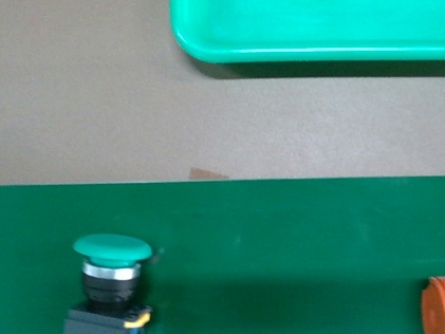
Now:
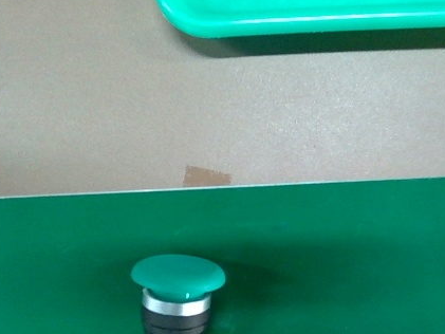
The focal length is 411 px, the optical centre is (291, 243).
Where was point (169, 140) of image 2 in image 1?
[177, 145]
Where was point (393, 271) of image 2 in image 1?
[359, 252]
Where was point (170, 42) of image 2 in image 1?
[182, 65]
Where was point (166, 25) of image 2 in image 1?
[179, 52]
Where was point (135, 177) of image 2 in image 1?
[147, 176]
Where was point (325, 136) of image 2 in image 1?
[308, 146]
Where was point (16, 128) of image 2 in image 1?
[46, 132]
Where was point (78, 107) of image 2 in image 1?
[101, 116]
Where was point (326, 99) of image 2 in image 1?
[310, 116]
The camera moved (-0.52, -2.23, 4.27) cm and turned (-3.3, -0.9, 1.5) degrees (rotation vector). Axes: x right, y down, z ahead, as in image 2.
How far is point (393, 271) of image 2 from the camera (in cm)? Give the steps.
In image 1: (359, 252)
Lens distortion: small
With the camera's turn undone = (359, 252) rotated by (3.3, 0.9, -1.5) degrees = (366, 226)
Shift in y = 226 - 271 = -45 px
Pixels from centre = 226 - 243 = -17 px
Depth = (focal length * move down - pixels from centre * move ahead) / shift = (411 * (-2.23) - (-17) * 4.27) / (-45) = (-916.53 - (-72.59)) / (-45) = -843.94 / (-45) = 18.8 cm
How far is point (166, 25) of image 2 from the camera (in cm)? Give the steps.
In image 1: (179, 52)
Lens distortion: small
With the camera's turn undone = (179, 52) rotated by (3.3, 0.9, -1.5) degrees = (177, 26)
Shift in x = 177 - 166 = 11 px
Pixels from centre = 177 - 291 = -114 px
Depth = (focal length * move right - pixels from centre * move ahead) / shift = (411 * (-0.52) - (-114) * 4.27) / 11 = (-213.72 - (-486.78)) / 11 = 273.06 / 11 = 24.8 cm
